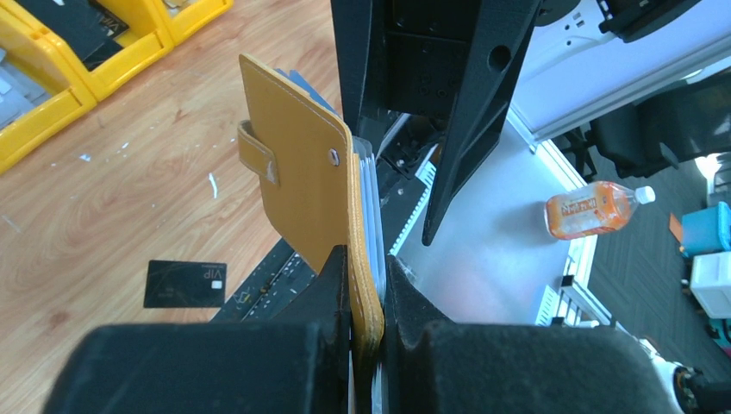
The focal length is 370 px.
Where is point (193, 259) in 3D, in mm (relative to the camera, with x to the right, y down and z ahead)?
(-213, 57, 441)

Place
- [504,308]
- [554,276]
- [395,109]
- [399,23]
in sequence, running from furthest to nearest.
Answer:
[554,276]
[504,308]
[395,109]
[399,23]

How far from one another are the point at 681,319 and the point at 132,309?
3839 mm

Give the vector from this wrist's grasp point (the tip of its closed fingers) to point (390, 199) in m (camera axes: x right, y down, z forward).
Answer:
(0.030, -0.037, 0.470)

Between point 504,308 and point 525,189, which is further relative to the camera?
point 525,189

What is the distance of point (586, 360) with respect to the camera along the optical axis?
3.2cm

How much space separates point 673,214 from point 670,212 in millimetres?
79

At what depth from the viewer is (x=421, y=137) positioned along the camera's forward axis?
2.151 feet

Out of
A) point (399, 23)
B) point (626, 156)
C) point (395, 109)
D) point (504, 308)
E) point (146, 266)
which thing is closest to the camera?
point (399, 23)

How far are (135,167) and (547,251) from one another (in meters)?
0.782

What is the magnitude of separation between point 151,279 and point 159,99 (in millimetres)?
226

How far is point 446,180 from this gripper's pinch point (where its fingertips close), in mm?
44

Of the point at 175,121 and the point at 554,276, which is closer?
the point at 175,121

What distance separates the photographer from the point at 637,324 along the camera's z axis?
2.582m

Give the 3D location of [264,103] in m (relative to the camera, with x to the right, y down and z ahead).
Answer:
(-0.047, -0.047, 0.161)

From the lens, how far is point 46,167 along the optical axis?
1.276 feet

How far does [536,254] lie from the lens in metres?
0.794

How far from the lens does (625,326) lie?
8.189 feet

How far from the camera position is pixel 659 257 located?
3.046 meters

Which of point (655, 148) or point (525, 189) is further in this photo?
point (655, 148)

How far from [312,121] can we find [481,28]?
71 millimetres

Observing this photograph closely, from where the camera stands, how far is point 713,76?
216.8 centimetres

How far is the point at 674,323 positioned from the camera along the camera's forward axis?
2879 millimetres

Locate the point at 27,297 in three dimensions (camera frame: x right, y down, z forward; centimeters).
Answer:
(-33.3, 8.3, 35.5)

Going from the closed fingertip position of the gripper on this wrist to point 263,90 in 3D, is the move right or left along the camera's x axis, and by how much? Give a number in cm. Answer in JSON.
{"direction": "left", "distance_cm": 4.6}

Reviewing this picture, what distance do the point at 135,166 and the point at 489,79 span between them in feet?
1.430

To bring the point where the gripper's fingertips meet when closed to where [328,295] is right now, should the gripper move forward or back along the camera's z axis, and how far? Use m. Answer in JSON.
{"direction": "back", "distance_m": 0.053}
